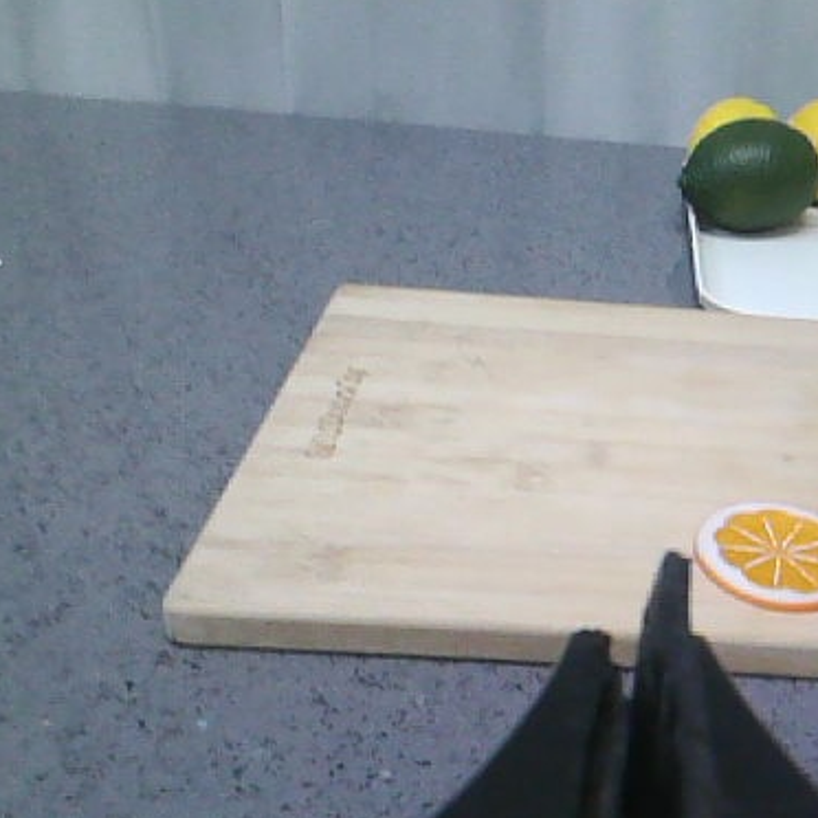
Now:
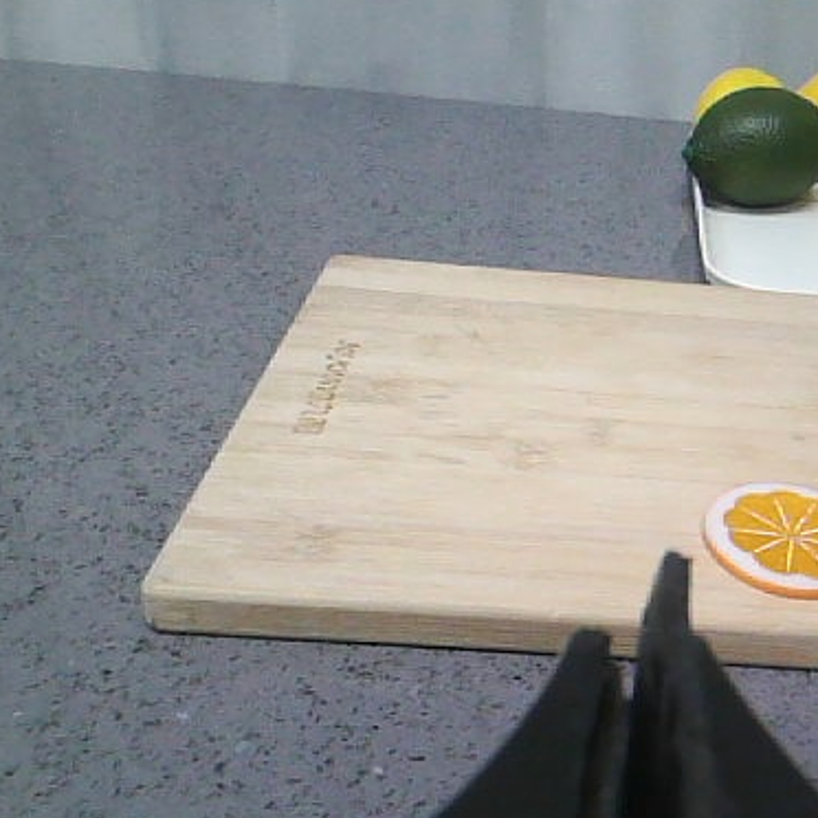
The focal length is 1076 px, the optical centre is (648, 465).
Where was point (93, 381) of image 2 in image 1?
[112, 407]
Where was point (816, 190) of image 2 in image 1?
[808, 214]
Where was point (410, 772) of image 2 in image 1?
[417, 776]
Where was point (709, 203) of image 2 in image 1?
[703, 228]
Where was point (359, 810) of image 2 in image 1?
[369, 811]
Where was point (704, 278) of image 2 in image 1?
[698, 302]
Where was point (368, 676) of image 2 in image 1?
[377, 686]
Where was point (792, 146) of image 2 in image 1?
[783, 173]
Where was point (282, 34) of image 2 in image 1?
[290, 67]
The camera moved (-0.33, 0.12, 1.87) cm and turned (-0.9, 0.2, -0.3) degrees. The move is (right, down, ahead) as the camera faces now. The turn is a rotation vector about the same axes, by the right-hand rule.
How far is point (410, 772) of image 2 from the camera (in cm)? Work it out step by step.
In image 1: (417, 776)
Lens distortion: small
With the camera's turn undone = (417, 776) rotated by (0.9, -0.2, 0.3) degrees = (413, 757)
Disparity in y = 757 − 772 = -15 px
Pixels from centre = 757 − 465 = 292 px
Depth = (focal length × move down − pixels from centre × move ahead) / disparity = (1076 × 0.12 − 292 × 1.87) / (-15) = (129.12 − 546.04) / (-15) = -416.92 / (-15) = 27.8 cm
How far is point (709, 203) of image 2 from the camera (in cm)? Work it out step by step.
In image 1: (703, 228)
Lens distortion: small
With the camera's turn undone = (703, 228) rotated by (0.9, -0.2, 0.3) degrees = (701, 211)
Disparity in x = 701 − 709 = -8 px, too small to triangulate
Estimated depth ≈ 65.4 cm
